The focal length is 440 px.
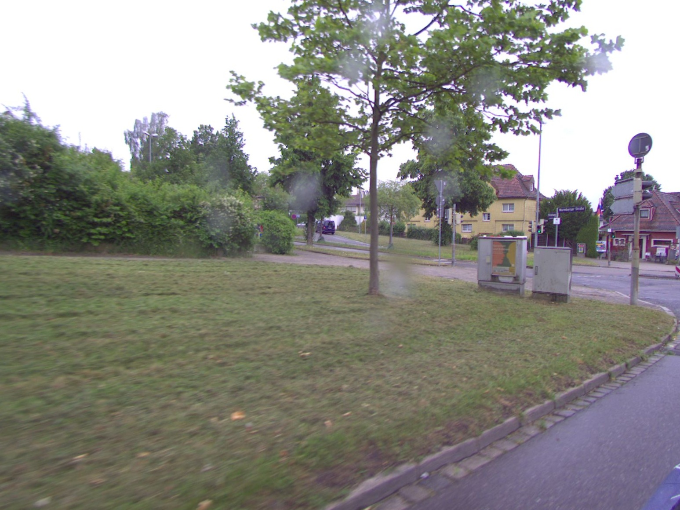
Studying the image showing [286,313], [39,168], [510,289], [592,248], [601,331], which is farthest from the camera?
[592,248]

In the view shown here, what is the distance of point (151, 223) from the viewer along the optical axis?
15.1 metres

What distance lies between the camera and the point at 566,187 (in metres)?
46.7

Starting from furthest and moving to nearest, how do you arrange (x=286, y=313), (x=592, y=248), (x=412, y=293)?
(x=592, y=248) > (x=412, y=293) > (x=286, y=313)

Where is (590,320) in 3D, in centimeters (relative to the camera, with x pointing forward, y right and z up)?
(798, 457, -115)

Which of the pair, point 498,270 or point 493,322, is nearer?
point 493,322

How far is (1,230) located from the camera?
12206 mm

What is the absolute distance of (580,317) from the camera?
8326mm

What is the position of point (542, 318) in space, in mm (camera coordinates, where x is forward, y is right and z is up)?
(8034, 3714, -1130)

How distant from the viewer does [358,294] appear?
27.5ft

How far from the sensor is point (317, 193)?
27.3 m

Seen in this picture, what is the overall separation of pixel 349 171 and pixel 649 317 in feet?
66.9

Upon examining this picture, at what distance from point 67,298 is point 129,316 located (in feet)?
4.02

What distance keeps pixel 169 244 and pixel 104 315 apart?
33.6 feet

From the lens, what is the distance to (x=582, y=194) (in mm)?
45859

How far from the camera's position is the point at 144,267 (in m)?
9.53

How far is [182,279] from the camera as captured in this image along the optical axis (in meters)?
8.58

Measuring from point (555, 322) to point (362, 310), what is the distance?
339cm

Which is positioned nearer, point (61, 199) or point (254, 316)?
point (254, 316)

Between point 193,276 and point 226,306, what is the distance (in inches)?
119

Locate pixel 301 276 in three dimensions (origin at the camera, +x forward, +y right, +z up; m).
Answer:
(10.45, -0.92, -0.50)

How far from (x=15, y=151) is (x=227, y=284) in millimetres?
8329

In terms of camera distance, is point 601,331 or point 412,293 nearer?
point 601,331
